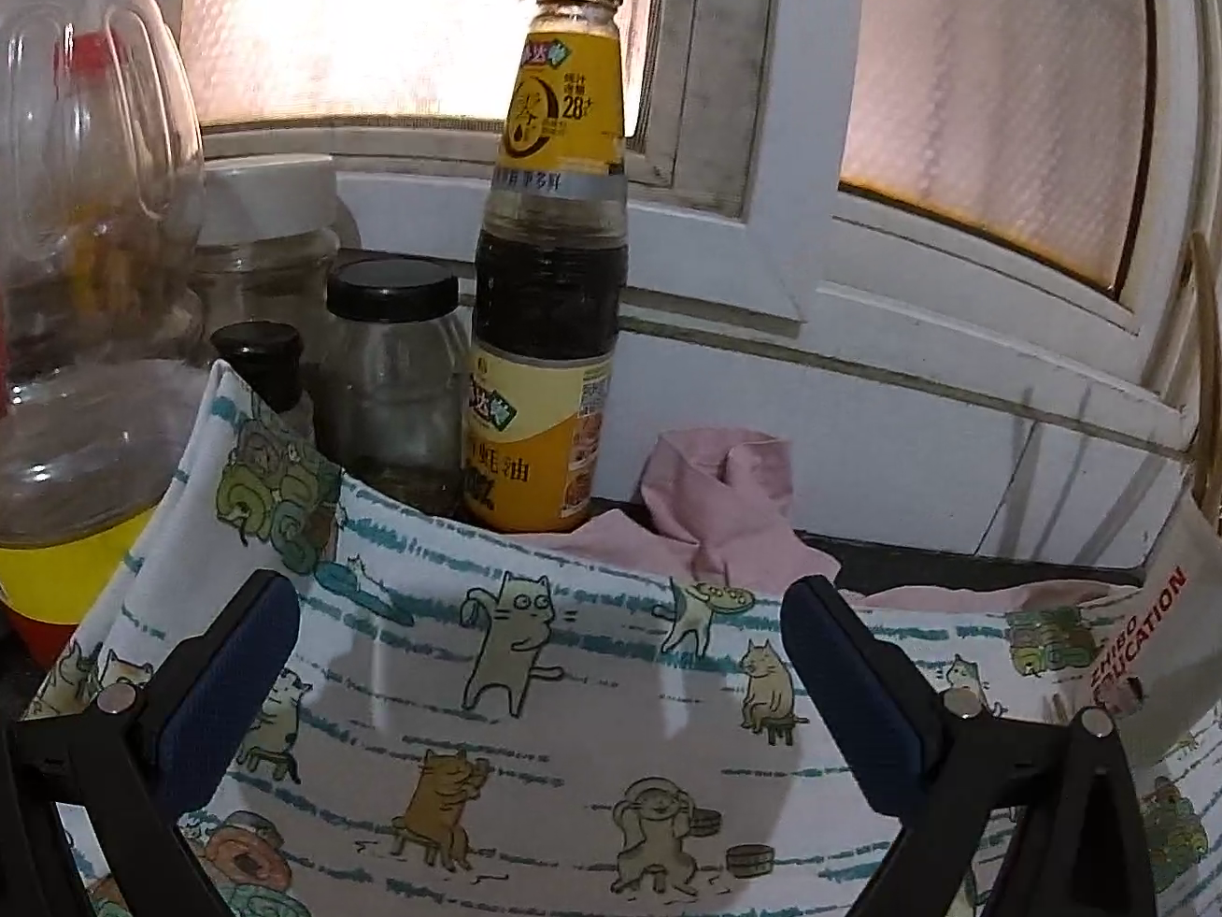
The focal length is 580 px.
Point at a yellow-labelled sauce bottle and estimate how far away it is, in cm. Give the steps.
Pixel: (550, 256)
Edges: (479, 242), (626, 252)
Size in pixels = sqrt((626 - 479)**2 + (252 - 242)**2) = 147 px
Physical size ~ 5.4 cm
Distance from the camera = focal length * physical size / size in pixels = 580 * 5.4 / 147 = 21.3 cm
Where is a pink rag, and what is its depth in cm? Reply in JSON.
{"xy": [717, 488], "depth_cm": 22.9}
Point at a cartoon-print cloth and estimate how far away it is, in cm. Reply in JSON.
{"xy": [515, 770], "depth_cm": 15.7}
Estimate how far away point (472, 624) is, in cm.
17.8
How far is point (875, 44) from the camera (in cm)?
24.8
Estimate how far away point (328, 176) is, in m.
0.22
